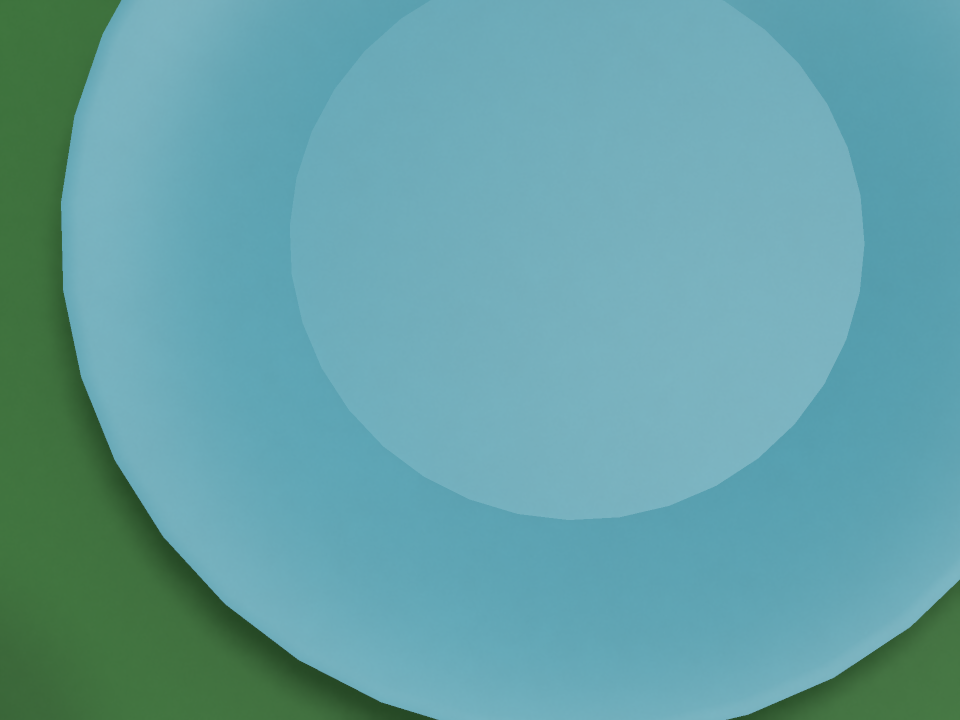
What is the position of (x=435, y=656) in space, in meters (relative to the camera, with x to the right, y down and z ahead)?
(-0.008, 0.052, 0.484)

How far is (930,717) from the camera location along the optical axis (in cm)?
49.5

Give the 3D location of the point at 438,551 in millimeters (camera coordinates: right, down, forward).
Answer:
(-7, 34, 493)

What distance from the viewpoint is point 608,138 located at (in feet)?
1.68

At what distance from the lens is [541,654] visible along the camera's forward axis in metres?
0.48

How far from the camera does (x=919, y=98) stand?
50.7 cm

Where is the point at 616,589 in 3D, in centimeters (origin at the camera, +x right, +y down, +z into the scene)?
(2.4, 4.0, 49.0)

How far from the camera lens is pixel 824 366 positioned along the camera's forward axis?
1.653 ft

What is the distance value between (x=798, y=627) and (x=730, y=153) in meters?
0.09

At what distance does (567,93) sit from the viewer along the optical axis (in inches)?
20.24

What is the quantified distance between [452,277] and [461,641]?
0.07 m

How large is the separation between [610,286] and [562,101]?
3.6 cm

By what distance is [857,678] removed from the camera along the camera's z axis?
497 millimetres

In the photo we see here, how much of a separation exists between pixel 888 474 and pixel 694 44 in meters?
0.09

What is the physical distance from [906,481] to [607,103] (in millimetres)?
89

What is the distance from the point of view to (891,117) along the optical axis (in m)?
0.51

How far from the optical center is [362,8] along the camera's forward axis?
0.52 meters

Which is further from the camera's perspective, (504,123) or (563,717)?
(504,123)

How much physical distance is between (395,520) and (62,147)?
0.312ft
